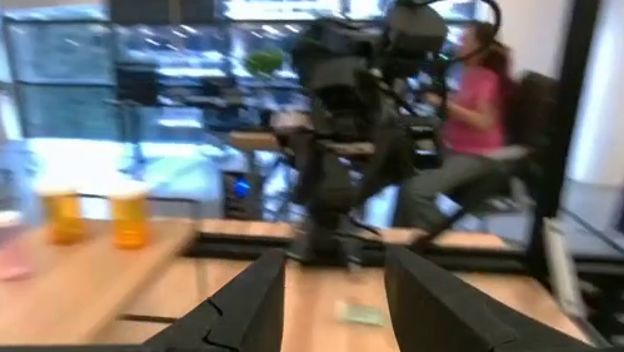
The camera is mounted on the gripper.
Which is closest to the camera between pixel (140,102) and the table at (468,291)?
table at (468,291)
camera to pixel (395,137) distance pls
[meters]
0.37
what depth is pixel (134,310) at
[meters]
0.57
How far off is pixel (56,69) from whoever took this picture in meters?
4.34
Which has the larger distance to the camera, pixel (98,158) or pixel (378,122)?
pixel (98,158)
